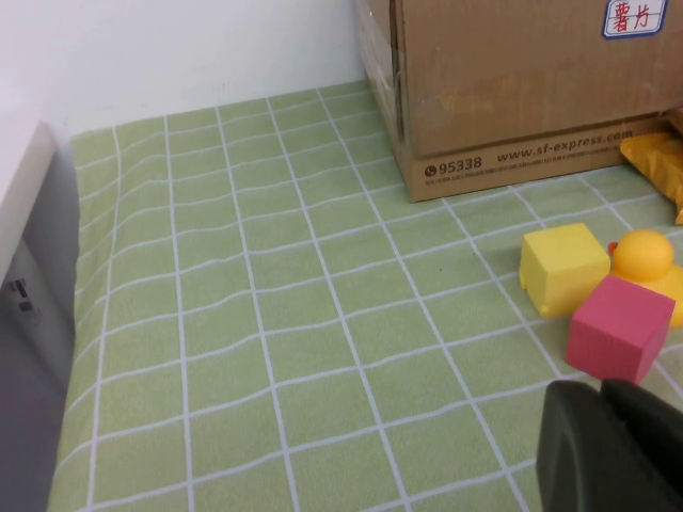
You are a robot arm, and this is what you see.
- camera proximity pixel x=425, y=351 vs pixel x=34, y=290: Pixel x=425, y=351
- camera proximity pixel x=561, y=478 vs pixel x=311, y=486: Pixel x=561, y=478
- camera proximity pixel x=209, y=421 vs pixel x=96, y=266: Pixel x=209, y=421
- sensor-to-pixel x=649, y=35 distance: 39.9 centimetres
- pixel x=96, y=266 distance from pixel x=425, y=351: 26.3 centimetres
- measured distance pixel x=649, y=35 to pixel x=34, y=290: 57.6 centimetres
